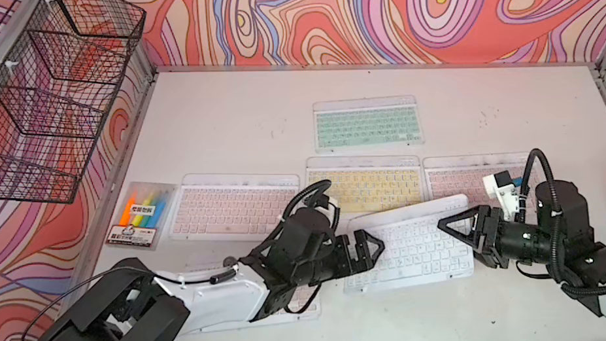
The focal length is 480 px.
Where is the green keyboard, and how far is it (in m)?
(350, 123), 1.117 m
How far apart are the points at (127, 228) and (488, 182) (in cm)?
68.5
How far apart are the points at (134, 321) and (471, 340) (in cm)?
56.7
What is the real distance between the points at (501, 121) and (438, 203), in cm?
34.9
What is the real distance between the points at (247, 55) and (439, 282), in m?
0.747
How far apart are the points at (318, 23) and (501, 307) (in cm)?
73.6
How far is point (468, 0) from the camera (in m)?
1.125
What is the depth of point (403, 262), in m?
0.845
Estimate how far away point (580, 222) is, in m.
0.653
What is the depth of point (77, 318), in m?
0.457
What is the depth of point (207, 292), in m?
0.532
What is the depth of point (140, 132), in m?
1.109
